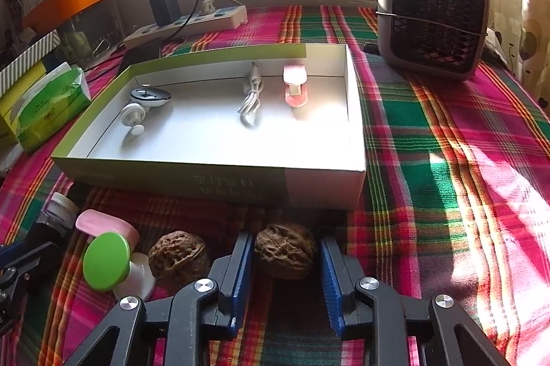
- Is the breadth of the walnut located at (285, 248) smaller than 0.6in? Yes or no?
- No
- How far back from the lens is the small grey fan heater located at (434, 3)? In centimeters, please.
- Looks like 16.3cm.
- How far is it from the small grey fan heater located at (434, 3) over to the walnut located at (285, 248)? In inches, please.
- Straight line: 9.6in.
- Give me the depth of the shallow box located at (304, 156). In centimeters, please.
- Estimated at 16.8cm.
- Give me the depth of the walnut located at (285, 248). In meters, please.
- Close to 0.106m.
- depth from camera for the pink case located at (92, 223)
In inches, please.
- Around 4.8in.
